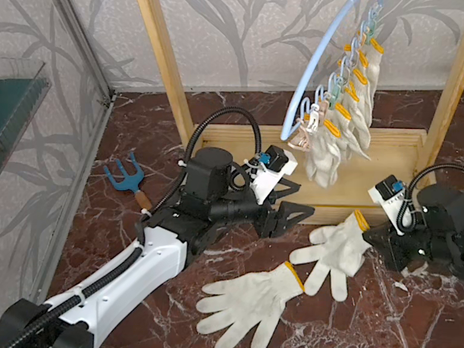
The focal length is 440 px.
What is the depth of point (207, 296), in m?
0.872
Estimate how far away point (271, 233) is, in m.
0.729
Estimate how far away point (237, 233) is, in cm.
95.7
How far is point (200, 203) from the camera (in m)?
0.648
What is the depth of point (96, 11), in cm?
107.4
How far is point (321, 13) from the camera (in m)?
1.098
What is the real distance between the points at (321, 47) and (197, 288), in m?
0.561
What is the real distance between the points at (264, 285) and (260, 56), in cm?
59.8
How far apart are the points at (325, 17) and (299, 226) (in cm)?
51.2
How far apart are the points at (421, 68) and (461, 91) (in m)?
0.462
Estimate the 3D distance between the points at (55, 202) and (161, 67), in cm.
50.8
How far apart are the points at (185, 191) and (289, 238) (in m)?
0.362
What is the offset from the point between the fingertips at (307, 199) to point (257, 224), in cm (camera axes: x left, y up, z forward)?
8.3, -3.3, -5.3
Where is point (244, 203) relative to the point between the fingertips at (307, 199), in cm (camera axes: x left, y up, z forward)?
10.0, 0.6, -7.8
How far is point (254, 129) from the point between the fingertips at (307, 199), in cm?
17.8
